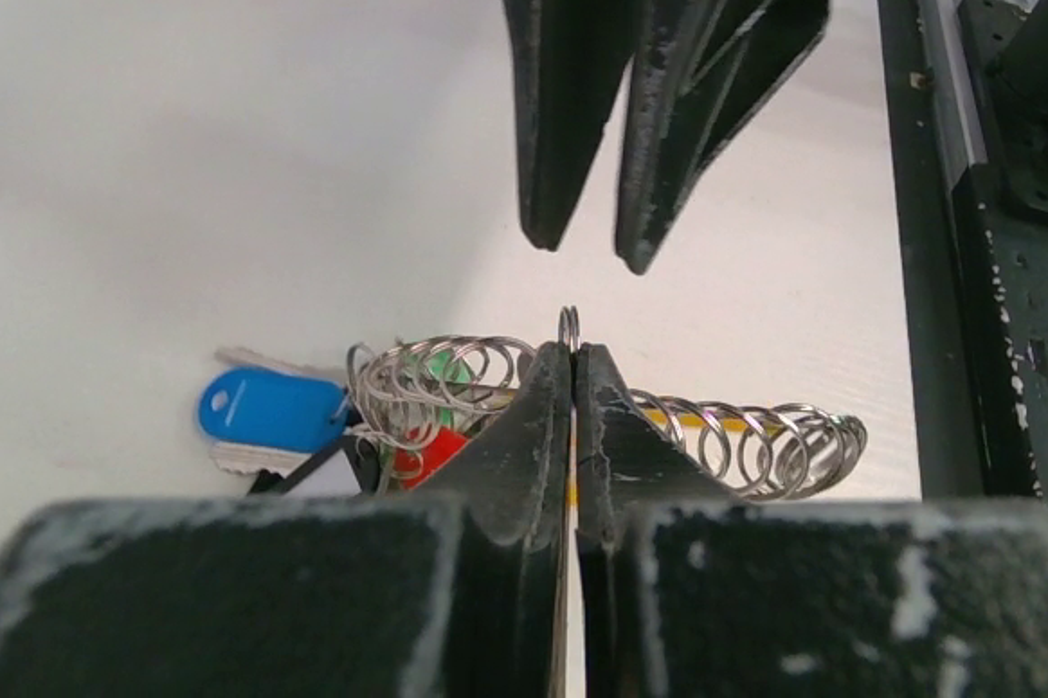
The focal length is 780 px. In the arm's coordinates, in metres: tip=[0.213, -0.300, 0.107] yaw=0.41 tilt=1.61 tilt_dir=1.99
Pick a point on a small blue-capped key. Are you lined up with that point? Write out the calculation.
Small blue-capped key: pixel (263, 409)
Spot straight below the gripper: (526, 559)
Error right in the picture ~ -0.080 m
Error up in the picture ~ 0.034 m
Picture right, in the arm's axes = (cos(yaw), sin(yaw)) = (cos(0.41), sin(0.41)) = (0.917, 0.399)
Picture up, in the arm's axes = (-sin(yaw), cos(yaw)) = (-0.399, 0.917)
Move = error right * picture right + error up * picture up = -0.080 * (0.917, 0.399) + 0.034 * (-0.399, 0.917) = (-0.087, -0.001) m
Goal = tip + move = (0.213, -0.300) + (-0.087, -0.001) = (0.126, -0.301) m
Length of the move = sqrt((-0.087)**2 + (-0.001)**2) = 0.087 m
Lined up (within 0.02 m)? 0.087 >= 0.02, so no
